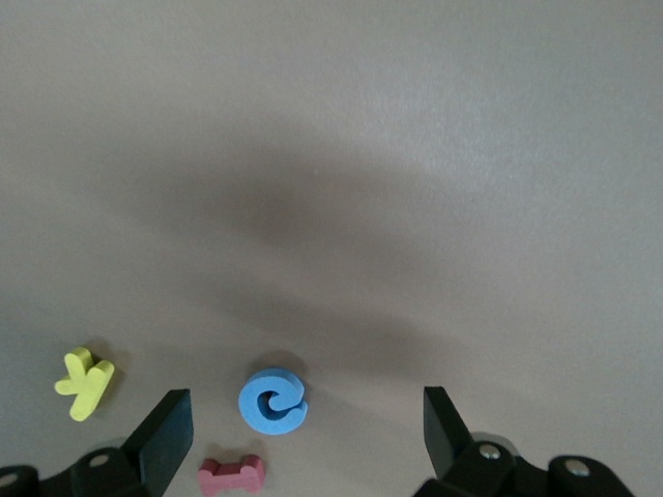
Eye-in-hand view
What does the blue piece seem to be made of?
It looks like foam or matte plastic.
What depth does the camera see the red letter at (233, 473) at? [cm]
19.9 centimeters
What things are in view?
Yellow, blue and red letter-like pieces, black gripper fingers, a plain pale surface
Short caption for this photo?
Colourful letter shapes near a black gripper
